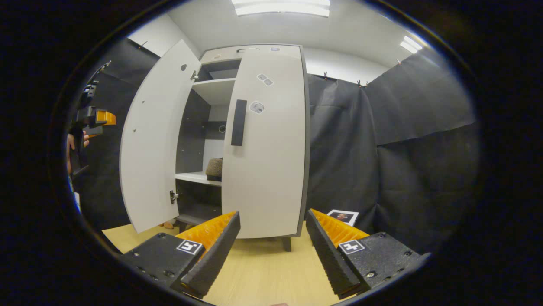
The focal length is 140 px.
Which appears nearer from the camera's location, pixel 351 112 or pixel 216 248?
pixel 216 248

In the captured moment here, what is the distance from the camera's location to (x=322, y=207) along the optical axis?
639mm

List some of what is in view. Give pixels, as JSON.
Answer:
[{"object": "small booklet", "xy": [343, 216]}, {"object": "white shelf", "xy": [197, 177]}]

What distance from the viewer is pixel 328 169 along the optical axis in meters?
0.63

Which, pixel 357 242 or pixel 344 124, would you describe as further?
pixel 344 124

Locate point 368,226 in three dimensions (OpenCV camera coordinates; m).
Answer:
(0.644, 0.542, 0.622)

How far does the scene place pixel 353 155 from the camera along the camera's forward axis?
24.73 inches

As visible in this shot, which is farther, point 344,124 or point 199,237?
point 344,124

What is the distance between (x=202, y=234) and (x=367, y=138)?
80.2cm

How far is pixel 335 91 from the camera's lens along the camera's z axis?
2.054 ft

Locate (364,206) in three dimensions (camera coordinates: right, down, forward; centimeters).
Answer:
(55.8, 35.7, 62.9)

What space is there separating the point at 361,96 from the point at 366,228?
3.100ft

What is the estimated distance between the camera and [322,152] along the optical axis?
63.8 centimetres

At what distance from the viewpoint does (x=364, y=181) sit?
2.059 feet

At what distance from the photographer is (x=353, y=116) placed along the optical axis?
0.62 m

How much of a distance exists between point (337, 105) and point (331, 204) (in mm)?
580

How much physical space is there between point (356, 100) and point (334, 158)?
1.319 feet

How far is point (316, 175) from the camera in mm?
639
